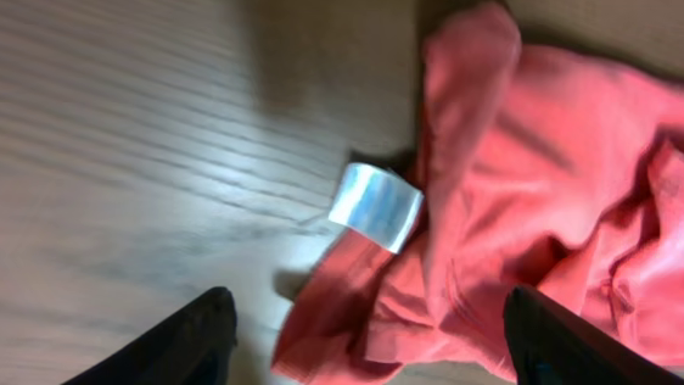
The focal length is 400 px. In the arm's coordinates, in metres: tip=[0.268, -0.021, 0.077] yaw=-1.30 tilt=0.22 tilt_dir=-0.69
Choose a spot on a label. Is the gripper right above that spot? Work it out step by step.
Label: at (376, 205)
Where the gripper would land: (333, 177)
Gap right in the image ≈ 0.018 m
Gap up in the image ≈ -0.011 m
Image right, in the arm's axes = (cos(yaw), sin(yaw)) = (cos(-1.30), sin(-1.30)) = (0.267, -0.964)
Image up, in the arm's axes = (-sin(yaw), cos(yaw)) = (0.964, 0.267)
Move = gap right * image right + gap up * image up = 0.018 * (0.267, -0.964) + (-0.011) * (0.964, 0.267) = (-0.006, -0.020) m
Target = tip + move = (0.268, -0.021) + (-0.006, -0.020) = (0.262, -0.041) m
Distance to move = sqrt((-0.006)^2 + (-0.020)^2) = 0.021 m
Lined up (within 0.02 m)? 0.021 >= 0.02, so no
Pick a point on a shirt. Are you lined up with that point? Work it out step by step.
Shirt: at (562, 215)
Where the gripper would land: (333, 177)
Gap right in the image ≈ 0.096 m
Gap up in the image ≈ -0.012 m
Image right, in the arm's axes = (cos(yaw), sin(yaw)) = (cos(-1.30), sin(-1.30)) = (0.267, -0.964)
Image up, in the arm's axes = (-sin(yaw), cos(yaw)) = (0.964, 0.267)
Move = gap right * image right + gap up * image up = 0.096 * (0.267, -0.964) + (-0.012) * (0.964, 0.267) = (0.014, -0.096) m
Target = tip + move = (0.268, -0.021) + (0.014, -0.096) = (0.282, -0.117) m
Distance to move = sqrt(0.014^2 + (-0.096)^2) = 0.097 m
Lined up (within 0.02 m)? 0.097 >= 0.02, so no
